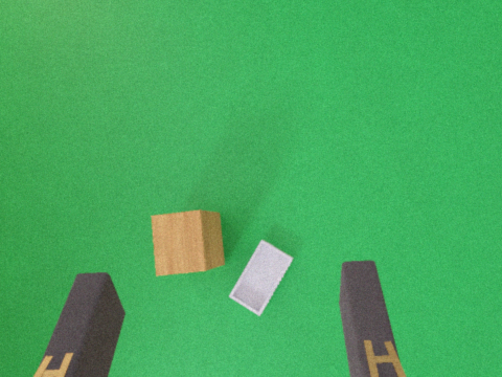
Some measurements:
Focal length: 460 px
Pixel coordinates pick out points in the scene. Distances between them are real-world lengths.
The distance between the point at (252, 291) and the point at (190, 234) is 0.103 m.
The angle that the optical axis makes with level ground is 78°.
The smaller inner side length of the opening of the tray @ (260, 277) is 0.032 m.
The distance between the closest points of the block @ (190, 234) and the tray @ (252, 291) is 0.023 m.
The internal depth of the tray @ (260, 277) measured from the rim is 0.009 m.
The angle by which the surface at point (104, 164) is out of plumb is 90°.
